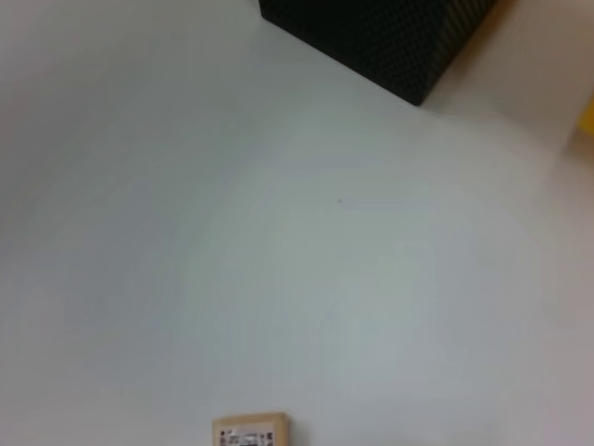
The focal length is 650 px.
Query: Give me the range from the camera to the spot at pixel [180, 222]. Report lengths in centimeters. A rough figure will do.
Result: approx. 23 cm
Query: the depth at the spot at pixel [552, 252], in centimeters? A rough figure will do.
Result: approx. 22 cm
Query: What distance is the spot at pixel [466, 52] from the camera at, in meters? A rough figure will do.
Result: approx. 0.24 m
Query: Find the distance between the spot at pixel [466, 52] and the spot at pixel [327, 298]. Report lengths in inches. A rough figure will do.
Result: approx. 4 in
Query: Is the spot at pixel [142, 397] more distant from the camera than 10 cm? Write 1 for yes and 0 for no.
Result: 1
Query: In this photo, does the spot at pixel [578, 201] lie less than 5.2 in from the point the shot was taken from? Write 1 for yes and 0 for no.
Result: 0
